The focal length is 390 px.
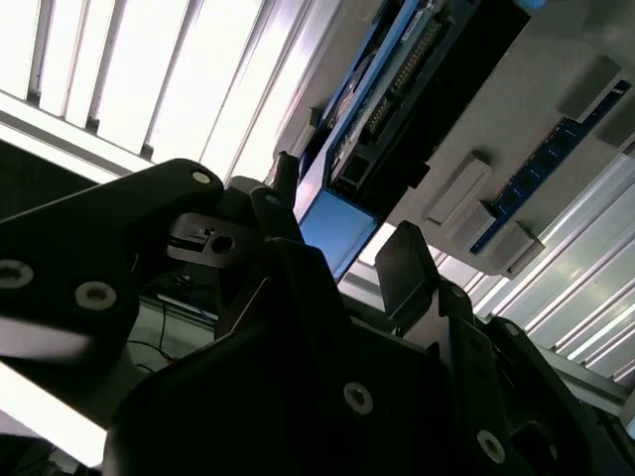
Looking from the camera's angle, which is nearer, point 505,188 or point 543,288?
point 505,188

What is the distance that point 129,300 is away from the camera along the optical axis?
6.7 centimetres

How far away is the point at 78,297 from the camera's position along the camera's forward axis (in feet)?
0.21

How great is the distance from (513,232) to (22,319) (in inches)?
11.76

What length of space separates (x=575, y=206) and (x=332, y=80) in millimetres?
204

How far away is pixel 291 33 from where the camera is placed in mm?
239

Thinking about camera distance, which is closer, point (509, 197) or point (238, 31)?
point (238, 31)

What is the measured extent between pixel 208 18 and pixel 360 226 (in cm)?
18.7

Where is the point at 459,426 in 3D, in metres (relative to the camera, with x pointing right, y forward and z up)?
(0.026, 0.071, -0.035)

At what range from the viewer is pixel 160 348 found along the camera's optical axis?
1.34m

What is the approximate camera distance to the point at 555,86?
24.3cm

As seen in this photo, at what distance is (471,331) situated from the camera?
0.321ft

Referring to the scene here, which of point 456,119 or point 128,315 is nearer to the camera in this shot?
point 128,315

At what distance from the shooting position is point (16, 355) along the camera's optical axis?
6.1cm

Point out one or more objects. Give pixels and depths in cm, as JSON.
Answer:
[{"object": "disk", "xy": [338, 223], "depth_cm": 12.7}]

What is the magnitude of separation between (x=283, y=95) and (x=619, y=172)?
0.24 metres

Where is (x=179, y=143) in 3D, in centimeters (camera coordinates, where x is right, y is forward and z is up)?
(-9.7, 27.8, 6.5)

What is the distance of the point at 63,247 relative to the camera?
0.07 m
